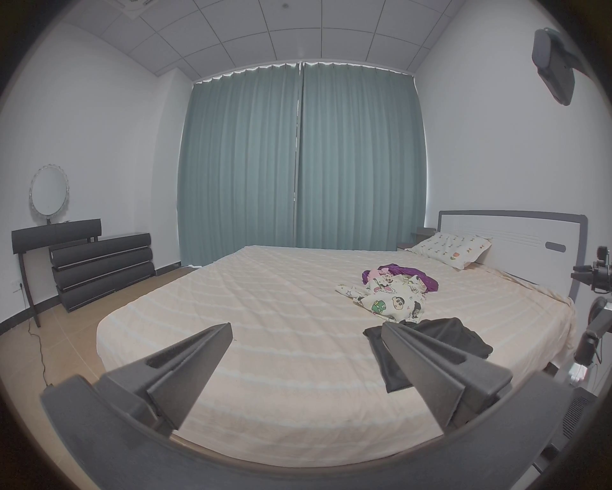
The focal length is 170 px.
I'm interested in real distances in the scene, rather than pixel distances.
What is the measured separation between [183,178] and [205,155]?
18.08 inches

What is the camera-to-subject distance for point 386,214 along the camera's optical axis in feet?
6.015

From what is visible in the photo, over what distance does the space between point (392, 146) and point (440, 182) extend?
2.306 feet

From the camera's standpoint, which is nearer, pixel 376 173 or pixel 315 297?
pixel 315 297

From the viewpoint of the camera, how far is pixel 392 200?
1.804 m

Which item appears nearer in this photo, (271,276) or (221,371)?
(221,371)

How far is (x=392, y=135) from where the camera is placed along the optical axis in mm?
1660

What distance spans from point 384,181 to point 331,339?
191.6 cm

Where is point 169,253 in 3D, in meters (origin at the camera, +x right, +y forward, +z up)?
(-1.844, 1.847, -0.110)

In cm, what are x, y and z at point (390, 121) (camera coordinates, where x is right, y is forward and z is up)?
(106.2, 162.7, 154.1)

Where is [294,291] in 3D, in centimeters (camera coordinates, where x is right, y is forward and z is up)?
(-4.3, 63.7, -18.2)

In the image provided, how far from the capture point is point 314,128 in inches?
67.14

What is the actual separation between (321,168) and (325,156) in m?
0.157

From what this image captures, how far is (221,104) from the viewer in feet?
5.505

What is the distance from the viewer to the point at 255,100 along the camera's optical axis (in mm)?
1658

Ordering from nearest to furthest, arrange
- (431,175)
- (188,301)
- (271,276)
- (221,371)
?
(221,371) → (188,301) → (271,276) → (431,175)

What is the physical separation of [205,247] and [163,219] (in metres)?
0.686

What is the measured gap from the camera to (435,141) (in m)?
1.414

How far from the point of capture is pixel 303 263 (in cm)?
104.7

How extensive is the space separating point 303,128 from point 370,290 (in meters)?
1.934

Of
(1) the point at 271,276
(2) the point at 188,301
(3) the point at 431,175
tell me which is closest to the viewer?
(2) the point at 188,301

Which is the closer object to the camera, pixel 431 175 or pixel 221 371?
pixel 221 371

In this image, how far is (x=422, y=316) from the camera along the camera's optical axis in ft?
1.454
